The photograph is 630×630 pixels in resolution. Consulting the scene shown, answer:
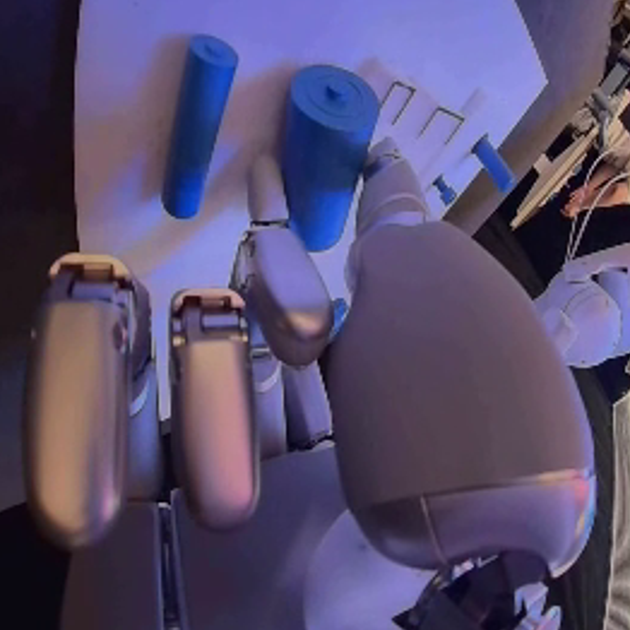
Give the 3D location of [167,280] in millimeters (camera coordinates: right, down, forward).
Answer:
(-72, -12, 149)

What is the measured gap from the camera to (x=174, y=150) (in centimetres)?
8.8

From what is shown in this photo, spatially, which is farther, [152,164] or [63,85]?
[152,164]

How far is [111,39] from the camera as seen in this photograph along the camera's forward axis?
60mm

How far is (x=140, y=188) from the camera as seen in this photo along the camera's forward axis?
0.332 ft

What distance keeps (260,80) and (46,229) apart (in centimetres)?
8.7

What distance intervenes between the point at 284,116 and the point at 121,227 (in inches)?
2.82

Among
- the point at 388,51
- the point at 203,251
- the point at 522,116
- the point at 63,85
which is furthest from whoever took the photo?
the point at 522,116

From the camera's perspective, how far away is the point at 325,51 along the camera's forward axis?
10.1 cm

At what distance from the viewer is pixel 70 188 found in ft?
0.28

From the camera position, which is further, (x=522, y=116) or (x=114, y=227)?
(x=522, y=116)

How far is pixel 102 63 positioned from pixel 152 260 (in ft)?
0.26

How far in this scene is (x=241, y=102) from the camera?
9.9cm

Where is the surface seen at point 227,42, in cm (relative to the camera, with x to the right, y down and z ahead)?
(-2.7, -6.3, 7.9)

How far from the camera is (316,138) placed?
9.9cm

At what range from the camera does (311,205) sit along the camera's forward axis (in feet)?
0.40

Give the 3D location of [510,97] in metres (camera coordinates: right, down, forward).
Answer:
(0.173, -0.150, 0.224)

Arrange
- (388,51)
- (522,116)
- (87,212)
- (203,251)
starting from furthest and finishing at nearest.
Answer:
(522,116) > (203,251) > (388,51) > (87,212)

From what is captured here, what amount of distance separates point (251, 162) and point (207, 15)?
5.6 cm

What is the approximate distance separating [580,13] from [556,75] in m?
0.08

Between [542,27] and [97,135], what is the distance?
287 millimetres

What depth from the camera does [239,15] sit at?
0.07 meters

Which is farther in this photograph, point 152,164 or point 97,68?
point 152,164
